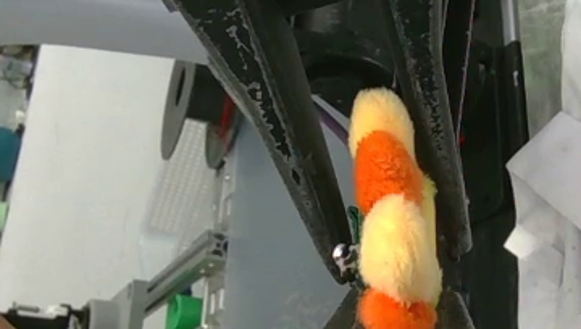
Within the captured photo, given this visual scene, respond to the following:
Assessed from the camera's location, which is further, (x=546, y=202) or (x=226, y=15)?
(x=546, y=202)

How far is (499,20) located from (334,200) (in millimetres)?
372

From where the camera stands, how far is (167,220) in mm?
1239

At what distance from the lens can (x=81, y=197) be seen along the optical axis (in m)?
2.695

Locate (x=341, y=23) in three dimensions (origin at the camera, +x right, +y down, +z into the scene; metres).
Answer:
(0.029, -0.078, 0.397)

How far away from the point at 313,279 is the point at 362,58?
0.296 metres

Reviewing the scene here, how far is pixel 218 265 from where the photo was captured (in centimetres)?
88.4

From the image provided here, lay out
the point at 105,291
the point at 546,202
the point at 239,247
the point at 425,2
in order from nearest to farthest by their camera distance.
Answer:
the point at 425,2, the point at 546,202, the point at 239,247, the point at 105,291

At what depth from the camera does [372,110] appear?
0.441 ft

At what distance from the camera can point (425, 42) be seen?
13.1cm

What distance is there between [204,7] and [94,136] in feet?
9.088

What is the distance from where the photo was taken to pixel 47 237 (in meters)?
2.601

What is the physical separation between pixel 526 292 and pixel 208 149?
712 millimetres

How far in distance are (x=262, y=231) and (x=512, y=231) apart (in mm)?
423

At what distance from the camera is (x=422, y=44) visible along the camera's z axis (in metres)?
0.131

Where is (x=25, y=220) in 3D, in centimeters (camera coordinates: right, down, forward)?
(-88.9, 19.8, 261.6)

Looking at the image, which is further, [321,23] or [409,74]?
[321,23]

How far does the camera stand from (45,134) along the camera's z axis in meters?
2.784

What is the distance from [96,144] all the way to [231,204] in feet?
6.585

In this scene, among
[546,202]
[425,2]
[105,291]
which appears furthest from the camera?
[105,291]

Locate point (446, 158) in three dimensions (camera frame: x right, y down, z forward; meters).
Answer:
(0.030, -0.001, 0.135)

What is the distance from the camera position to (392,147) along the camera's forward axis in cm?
12.7

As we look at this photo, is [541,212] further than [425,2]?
Yes
